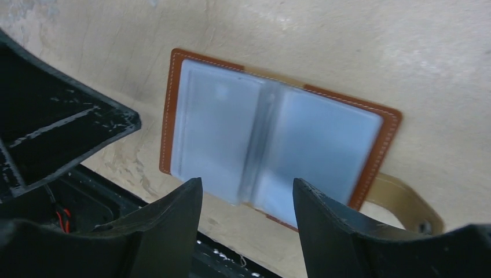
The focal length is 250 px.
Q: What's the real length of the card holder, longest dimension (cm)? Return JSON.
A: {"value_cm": 15.8}
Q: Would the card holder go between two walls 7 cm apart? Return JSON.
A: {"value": false}
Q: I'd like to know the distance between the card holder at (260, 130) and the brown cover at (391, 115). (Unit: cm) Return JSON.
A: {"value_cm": 8.0}
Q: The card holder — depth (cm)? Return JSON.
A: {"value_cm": 16.9}
